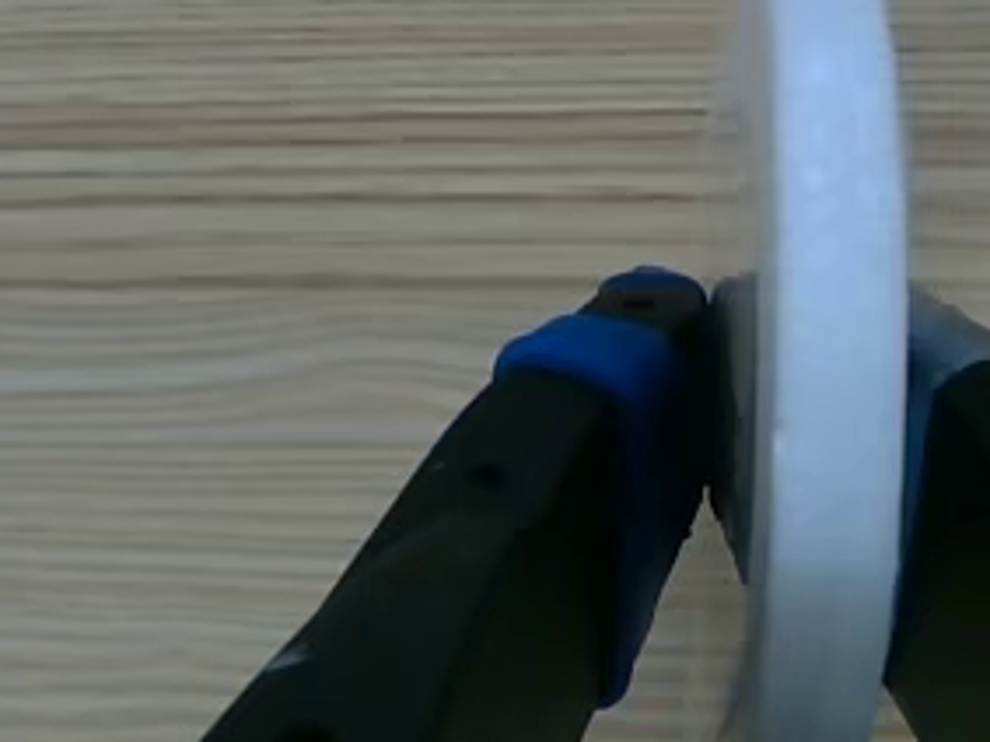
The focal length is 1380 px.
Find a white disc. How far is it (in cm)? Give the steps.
Location: (816, 71)
Edges: (755, 402), (905, 408)
Span in pixels = √((905 - 755)² + (408 - 402)²) = 150 px
True span ≈ 1.2 cm
Depth = focal length · true span / span in pixels = 1380 · 1.2 / 150 = 11.0 cm
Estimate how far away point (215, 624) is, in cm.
18.2
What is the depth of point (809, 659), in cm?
11.5
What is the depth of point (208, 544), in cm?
18.6
